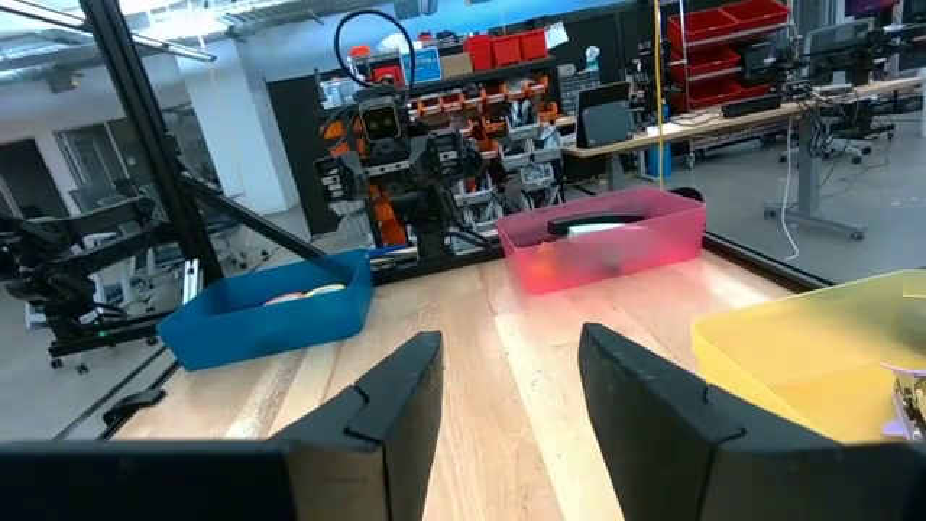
how far forward must the claw go to be level with the yellow bin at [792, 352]
In metres, please. Answer: 0.210 m
How big is the sideways gap from the hand to the yellow bin, and which way in metres? Answer: right by 0.236 m
In the picture from the camera on the wrist, what's the up/down difference between the yellow bin and the gripper's direction line in metres? Answer: down by 0.131 m
